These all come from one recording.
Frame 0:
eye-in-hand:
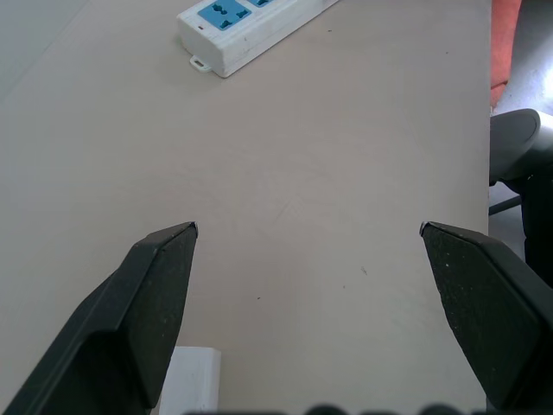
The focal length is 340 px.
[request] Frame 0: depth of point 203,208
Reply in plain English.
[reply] As far as I can tell, point 203,208 is 240 millimeters from the camera.
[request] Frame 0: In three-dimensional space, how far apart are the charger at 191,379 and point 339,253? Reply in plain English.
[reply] Between the charger at 191,379 and point 339,253, the distance is 114 millimeters.
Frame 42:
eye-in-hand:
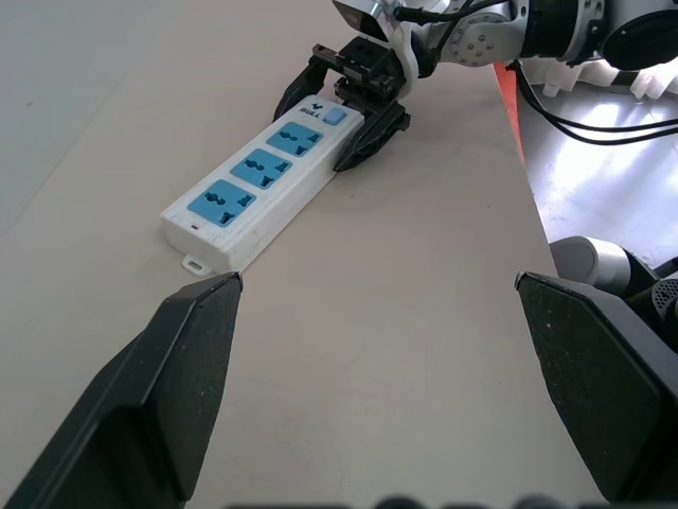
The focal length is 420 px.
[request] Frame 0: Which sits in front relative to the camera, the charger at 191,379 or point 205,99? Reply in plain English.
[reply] Comparing how far the charger at 191,379 and point 205,99 are from the camera, the nearer is the charger at 191,379.
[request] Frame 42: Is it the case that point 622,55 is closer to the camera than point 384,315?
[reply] No
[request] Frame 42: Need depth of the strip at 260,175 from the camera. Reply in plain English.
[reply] Relative to the camera, the strip at 260,175 sits at a depth of 294 millimeters.
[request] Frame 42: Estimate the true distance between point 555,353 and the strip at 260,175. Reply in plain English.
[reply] Measured point to point, point 555,353 and the strip at 260,175 are 244 millimeters apart.
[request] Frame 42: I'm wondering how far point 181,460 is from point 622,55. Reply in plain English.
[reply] The 3D distance between point 622,55 and point 181,460 comes to 403 millimeters.
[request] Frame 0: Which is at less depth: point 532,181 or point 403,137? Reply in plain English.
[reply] In the depth comparison of point 532,181 and point 403,137, the closer one is point 403,137.
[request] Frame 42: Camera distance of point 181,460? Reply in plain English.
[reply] From where the picture was taken, point 181,460 is about 68 millimeters away.
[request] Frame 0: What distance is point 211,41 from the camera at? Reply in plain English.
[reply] The z-distance from the camera to point 211,41 is 272 millimeters.
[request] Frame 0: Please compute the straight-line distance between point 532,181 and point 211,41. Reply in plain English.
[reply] Going straight from point 532,181 to point 211,41 covers 420 millimeters.
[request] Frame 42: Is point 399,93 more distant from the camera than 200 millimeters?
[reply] Yes
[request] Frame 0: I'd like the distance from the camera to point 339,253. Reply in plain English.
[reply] The distance from the camera to point 339,253 is 222 millimeters.
